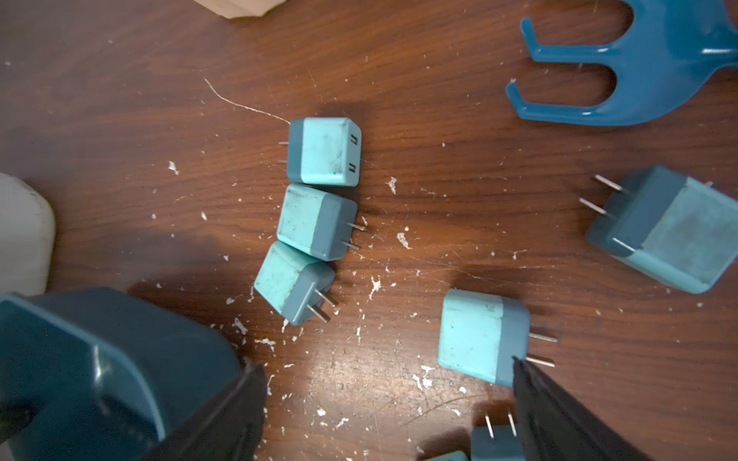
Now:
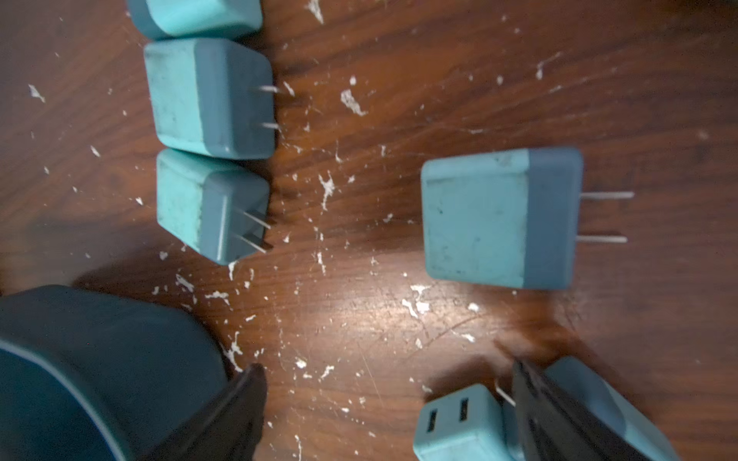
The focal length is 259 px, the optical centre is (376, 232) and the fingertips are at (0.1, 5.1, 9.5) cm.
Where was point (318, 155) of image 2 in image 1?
[374, 264]
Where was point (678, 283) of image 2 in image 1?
[587, 399]
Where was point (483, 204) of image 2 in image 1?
[476, 329]
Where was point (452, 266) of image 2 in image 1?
[455, 361]
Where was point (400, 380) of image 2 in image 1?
[400, 439]
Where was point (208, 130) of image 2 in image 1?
[315, 242]
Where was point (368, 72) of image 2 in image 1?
[417, 227]
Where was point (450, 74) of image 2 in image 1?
[465, 242]
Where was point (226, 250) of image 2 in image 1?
[300, 316]
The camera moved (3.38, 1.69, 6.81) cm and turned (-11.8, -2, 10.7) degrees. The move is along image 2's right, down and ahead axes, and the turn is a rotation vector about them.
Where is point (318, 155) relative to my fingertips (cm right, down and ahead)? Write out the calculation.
Match in image 1: (374, 264)
Lens distortion: small
With the camera's turn undone = (374, 264) rotated by (11.8, 2, -10.7) degrees = (384, 210)
Parallax in x = 384 - 318 = 66 px
Pixels from centre = 384 - 376 = 8 px
Depth = (focal length × move right - pixels from centre × move ahead) / parallax = (259 × 3.38 - 8 × 6.81) / 66 = (875.42 - 54.48) / 66 = 820.94 / 66 = 12.4 cm
Right of the camera ≈ -2.8 cm
Down from the camera ≈ -3.4 cm
From the fingertips = (right, down, depth) - fingertips = (-2.8, -3.4, 12.4) - (0.1, 5.1, 9.5) = (-2.9, -8.5, 2.9) cm
Between the fingers? no
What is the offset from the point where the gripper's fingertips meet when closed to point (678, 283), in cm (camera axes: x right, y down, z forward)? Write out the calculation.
Match in image 1: (587, 399)
Lens distortion: small
With the camera's turn undone = (587, 399) rotated by (11.8, 2, -10.7) degrees = (604, 297)
Parallax in x = 604 - 678 = -74 px
Pixels from centre = 604 - 376 = 228 px
Depth = (focal length × move right - pixels from centre × move ahead) / parallax = (259 × 3.38 - 228 × 6.81) / (-74) = (875.42 - 1552.68) / (-74) = -677.26 / (-74) = 9.2 cm
Right of the camera = (x - centre x) × depth / focal length = (678 - 376) × 9.2 / 259 = 10.7 cm
Down from the camera = (y - centre y) × depth / focal length = (283 - 232) × 9.2 / 259 = 1.8 cm
From the fingertips = (right, down, depth) - fingertips = (10.7, 1.8, 9.2) - (0.1, 5.1, 9.5) = (10.6, -3.3, -0.3) cm
Between the fingers? no
